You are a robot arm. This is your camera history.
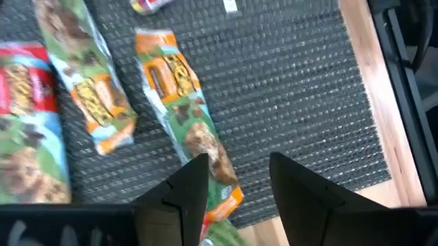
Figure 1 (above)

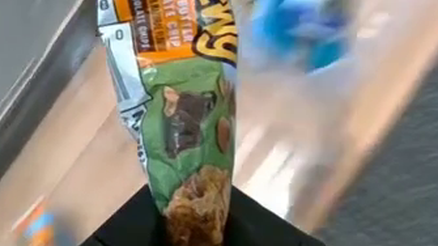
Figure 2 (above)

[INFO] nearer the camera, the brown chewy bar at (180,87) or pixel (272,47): the brown chewy bar at (180,87)
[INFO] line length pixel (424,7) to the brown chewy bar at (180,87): 23.4 cm
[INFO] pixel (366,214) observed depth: 24.8 cm
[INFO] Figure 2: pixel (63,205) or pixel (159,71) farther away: pixel (63,205)
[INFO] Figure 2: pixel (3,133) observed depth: 31.4 cm
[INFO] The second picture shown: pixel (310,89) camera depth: 27.5 cm
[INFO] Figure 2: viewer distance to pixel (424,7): 27.3 cm
